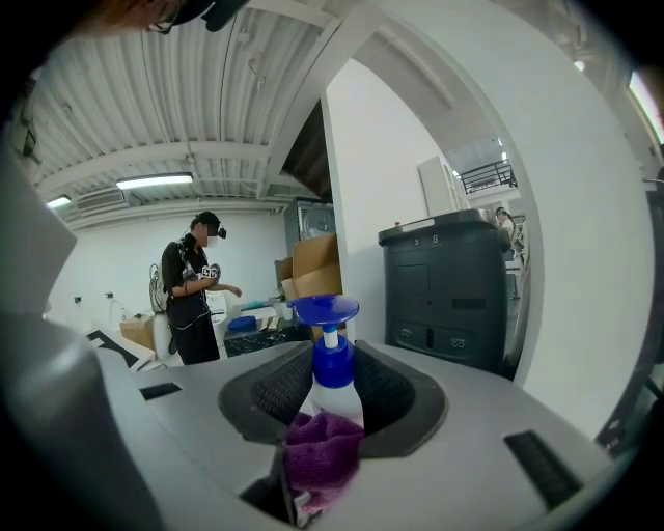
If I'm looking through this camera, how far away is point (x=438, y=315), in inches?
21.2 in
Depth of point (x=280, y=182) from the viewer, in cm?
231.1 cm
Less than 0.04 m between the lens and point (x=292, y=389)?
no
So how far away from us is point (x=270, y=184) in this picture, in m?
2.468 m
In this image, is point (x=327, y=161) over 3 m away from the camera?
no
